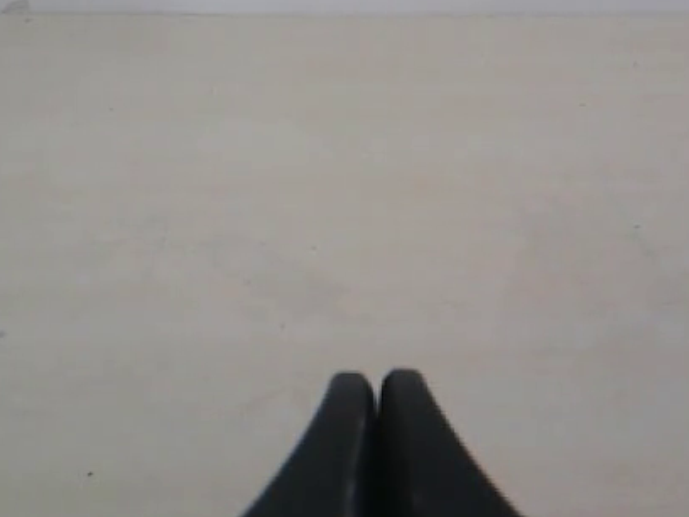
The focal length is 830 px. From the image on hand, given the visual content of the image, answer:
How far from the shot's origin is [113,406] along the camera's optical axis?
33.8cm

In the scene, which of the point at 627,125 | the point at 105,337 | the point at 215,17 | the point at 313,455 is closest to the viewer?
the point at 313,455

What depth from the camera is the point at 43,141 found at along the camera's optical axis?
50.7 centimetres

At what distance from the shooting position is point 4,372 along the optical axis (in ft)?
1.157

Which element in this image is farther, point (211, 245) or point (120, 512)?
point (211, 245)

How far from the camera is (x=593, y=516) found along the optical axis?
0.297 m

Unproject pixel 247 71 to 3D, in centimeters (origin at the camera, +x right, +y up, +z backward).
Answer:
(-6.9, 13.3, -59.0)

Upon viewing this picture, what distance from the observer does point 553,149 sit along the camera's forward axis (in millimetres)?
504

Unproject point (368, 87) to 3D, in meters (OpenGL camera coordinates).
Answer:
(0.017, 0.119, -0.572)

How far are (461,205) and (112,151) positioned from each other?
0.209m

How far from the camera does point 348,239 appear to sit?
1.406 ft

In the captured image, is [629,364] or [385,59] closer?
[629,364]

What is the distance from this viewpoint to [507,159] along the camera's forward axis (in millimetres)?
494

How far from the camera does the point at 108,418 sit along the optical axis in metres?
0.333

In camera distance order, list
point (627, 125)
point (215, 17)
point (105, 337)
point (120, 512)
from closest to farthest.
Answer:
point (120, 512)
point (105, 337)
point (627, 125)
point (215, 17)

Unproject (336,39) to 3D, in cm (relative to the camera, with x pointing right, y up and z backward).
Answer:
(-0.6, 17.0, -64.0)

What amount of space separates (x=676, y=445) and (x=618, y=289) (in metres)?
0.093

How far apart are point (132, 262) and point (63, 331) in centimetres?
5.3

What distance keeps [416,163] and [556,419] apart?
0.203 meters

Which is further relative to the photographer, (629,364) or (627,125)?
(627,125)

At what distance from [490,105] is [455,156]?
2.94 inches

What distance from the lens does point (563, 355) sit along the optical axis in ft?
1.182

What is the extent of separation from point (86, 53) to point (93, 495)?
39.6 cm
